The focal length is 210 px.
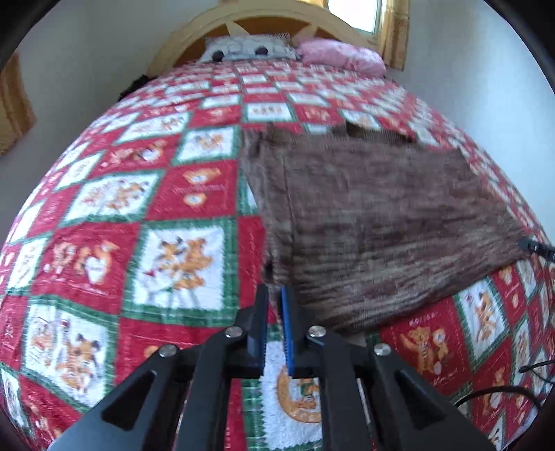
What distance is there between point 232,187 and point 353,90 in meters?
0.62

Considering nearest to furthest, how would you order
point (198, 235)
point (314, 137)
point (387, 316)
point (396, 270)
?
point (387, 316) → point (396, 270) → point (198, 235) → point (314, 137)

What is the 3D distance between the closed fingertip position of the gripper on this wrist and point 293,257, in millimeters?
27

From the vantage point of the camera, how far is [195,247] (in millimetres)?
165

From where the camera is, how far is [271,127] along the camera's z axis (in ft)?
0.78

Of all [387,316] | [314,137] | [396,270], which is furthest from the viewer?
[314,137]

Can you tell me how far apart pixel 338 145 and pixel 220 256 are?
0.681 feet

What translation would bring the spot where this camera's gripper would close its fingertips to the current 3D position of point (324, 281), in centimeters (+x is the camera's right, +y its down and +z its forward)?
(3.6, -0.4, 0.9)

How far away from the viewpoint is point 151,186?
214mm

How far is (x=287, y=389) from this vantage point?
4.09 inches

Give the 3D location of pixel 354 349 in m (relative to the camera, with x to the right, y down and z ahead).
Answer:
(0.031, 0.043, 0.068)

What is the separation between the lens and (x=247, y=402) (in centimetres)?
9.8

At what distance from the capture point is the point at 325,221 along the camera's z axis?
16.1cm

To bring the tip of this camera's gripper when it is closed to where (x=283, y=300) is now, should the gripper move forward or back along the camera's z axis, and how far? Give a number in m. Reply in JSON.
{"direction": "back", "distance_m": 0.031}

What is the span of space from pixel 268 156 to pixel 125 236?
165 mm

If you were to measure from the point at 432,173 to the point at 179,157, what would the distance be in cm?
36.1

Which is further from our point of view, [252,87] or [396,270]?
[252,87]

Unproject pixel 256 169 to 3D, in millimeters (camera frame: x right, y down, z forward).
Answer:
(-14, -66, 202)

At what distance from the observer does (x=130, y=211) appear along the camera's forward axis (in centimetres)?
18.8

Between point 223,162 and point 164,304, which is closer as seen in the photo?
point 164,304

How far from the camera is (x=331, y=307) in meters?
0.13

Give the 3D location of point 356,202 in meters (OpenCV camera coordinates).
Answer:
(0.079, -0.032, 0.185)

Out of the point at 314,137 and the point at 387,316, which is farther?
the point at 314,137

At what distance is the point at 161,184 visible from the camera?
0.22m

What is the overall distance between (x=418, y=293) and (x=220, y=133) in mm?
314

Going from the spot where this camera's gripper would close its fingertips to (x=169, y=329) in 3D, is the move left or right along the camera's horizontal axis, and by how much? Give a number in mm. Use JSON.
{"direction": "left", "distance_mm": 69}

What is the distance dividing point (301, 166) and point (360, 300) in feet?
0.46
